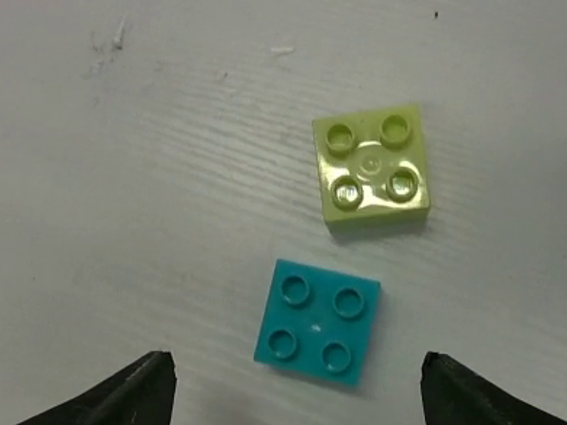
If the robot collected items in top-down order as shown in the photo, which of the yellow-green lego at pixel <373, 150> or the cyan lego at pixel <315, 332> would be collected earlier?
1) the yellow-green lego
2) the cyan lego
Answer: 1
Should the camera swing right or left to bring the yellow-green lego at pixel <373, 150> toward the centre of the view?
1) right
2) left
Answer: 1
